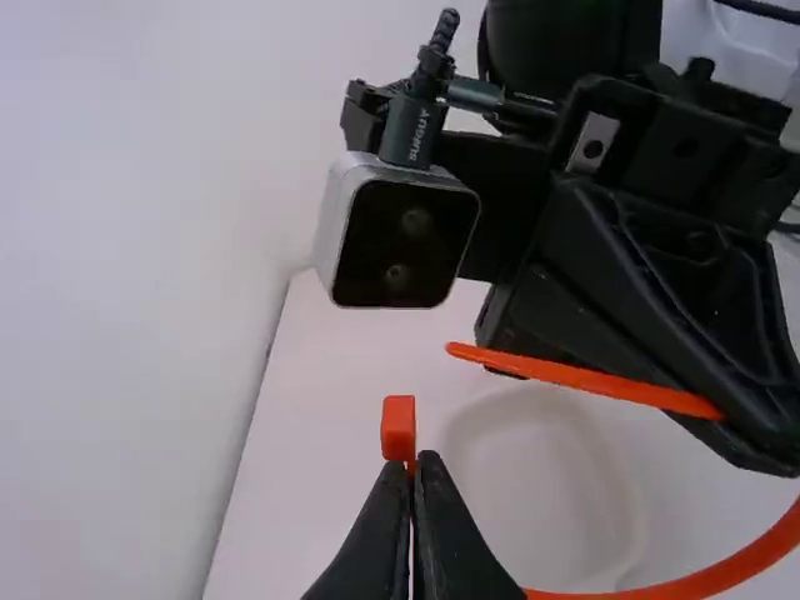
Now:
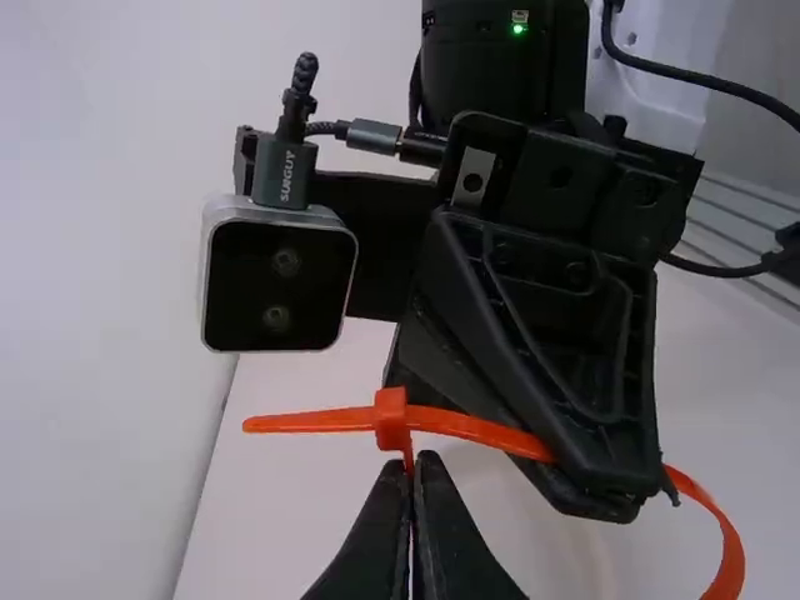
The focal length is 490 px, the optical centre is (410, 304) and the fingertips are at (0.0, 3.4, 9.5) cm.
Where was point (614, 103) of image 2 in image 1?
[695, 42]
